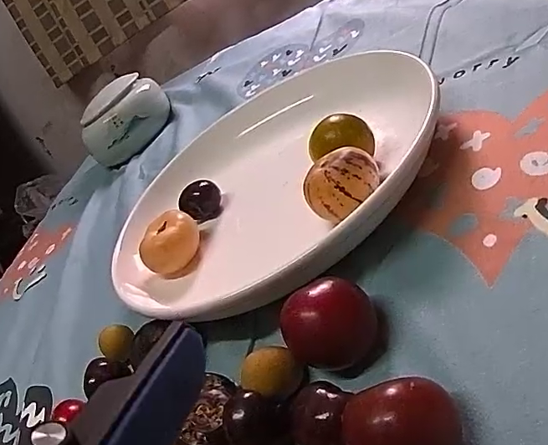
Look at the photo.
the depth at point (x=321, y=9)?
a. 381 millimeters b. 223 millimeters c. 650 millimeters d. 1111 millimeters
Answer: c.
how far away is point (x=340, y=345) from the camera in this shot
a. 96 millimeters b. 45 millimeters c. 203 millimeters
Answer: c.
Distance of point (x=203, y=191) from camera < 260 millimeters?
a. Yes b. No
Answer: b.
Work out how far point (x=391, y=229) is from the camera's viewpoint.
a. 144 millimeters b. 43 millimeters c. 265 millimeters d. 79 millimeters
Answer: c.
Point (x=181, y=370) is less than 200 millimeters from camera, true?
a. Yes b. No
Answer: a.
Can you tell how far point (x=35, y=278) is from the camera?
a. 1223 millimeters b. 571 millimeters
Answer: b.
Find the distance between point (x=18, y=81) and the camera.
a. 939 millimeters b. 1584 millimeters c. 4503 millimeters d. 2671 millimeters
Answer: b.
